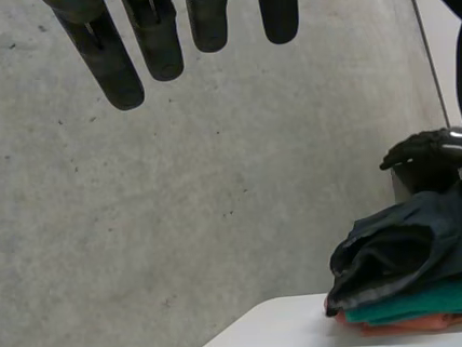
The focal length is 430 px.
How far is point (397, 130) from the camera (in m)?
1.880
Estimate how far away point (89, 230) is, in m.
0.659
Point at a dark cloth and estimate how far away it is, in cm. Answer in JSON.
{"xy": [432, 238], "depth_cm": 50.3}
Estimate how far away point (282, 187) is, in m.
1.095
